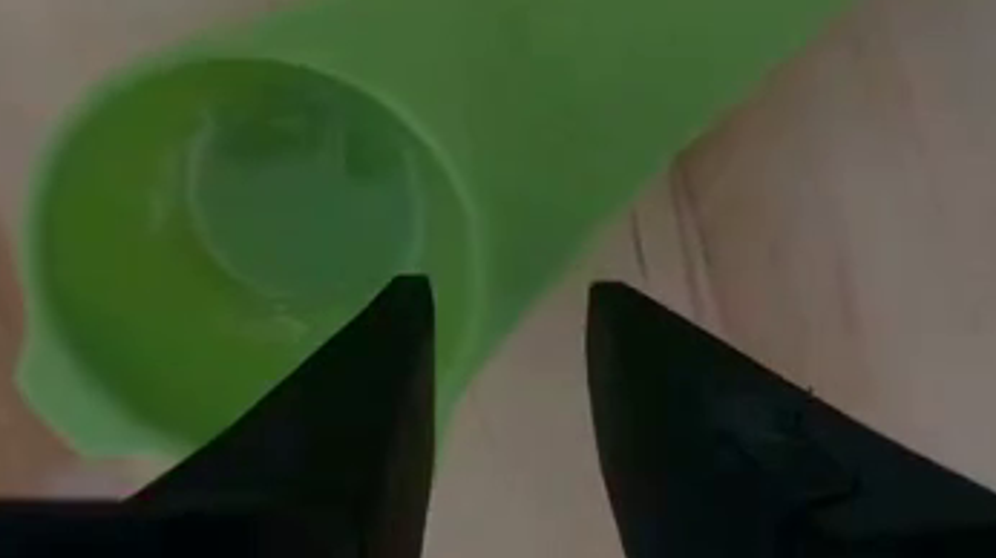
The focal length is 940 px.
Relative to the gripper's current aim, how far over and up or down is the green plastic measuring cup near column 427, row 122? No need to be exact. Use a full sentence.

Getting the TCP in line with the green plastic measuring cup takes 12 millimetres left and 25 millimetres up.

